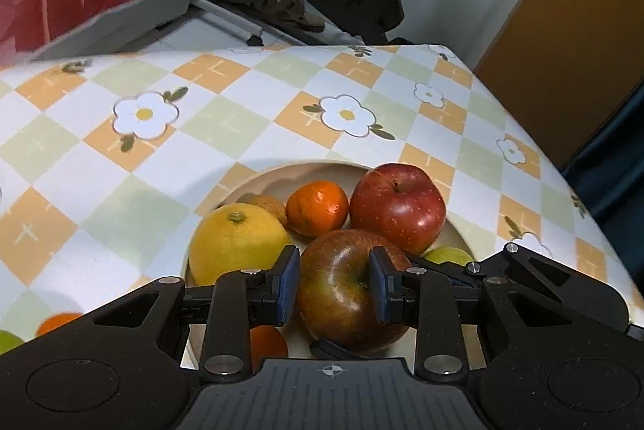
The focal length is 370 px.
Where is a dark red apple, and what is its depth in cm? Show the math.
Position in the image: (394, 202)
Edge pixels: (357, 185), (443, 223)
Apparent size = sqrt((443 - 357)**2 + (223 - 185)**2) = 94 px
Real size ~ 5.7 cm
Distance from the camera = focal length * real size / apparent size = 370 * 5.7 / 94 = 22.4 cm
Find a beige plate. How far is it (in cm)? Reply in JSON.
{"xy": [279, 182], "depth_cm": 23.9}
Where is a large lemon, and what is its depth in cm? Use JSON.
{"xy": [237, 236], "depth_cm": 16.3}
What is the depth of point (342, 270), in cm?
15.0
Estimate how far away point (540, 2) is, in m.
0.59
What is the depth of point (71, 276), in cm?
17.4
